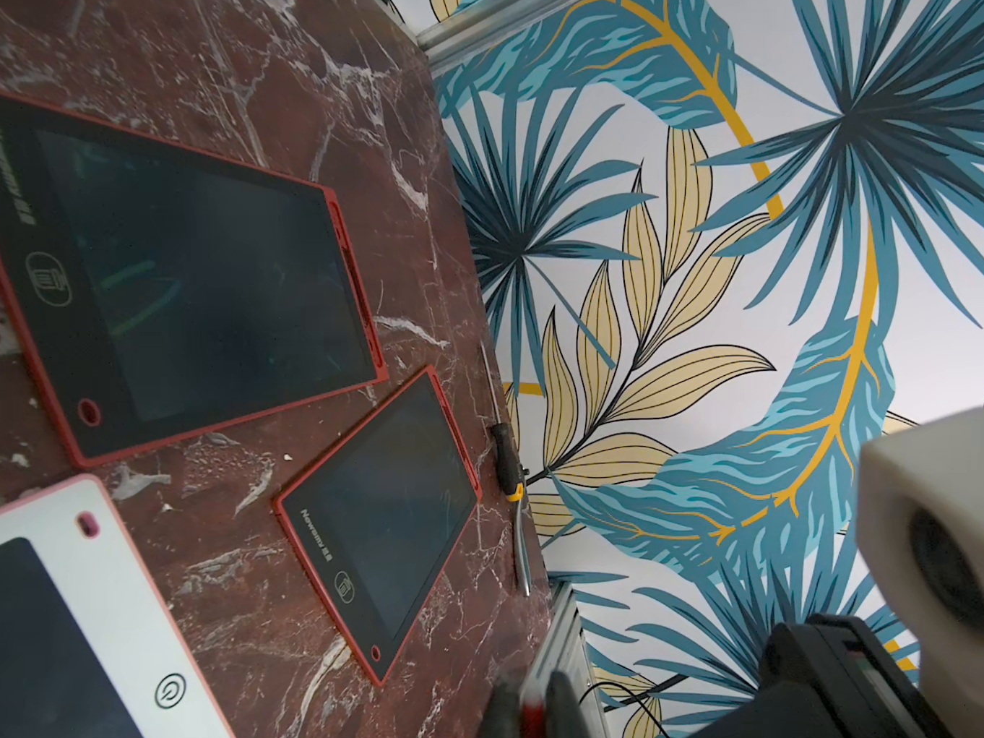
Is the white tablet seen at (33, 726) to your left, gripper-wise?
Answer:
yep
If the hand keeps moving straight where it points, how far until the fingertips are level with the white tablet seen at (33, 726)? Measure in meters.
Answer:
0.043
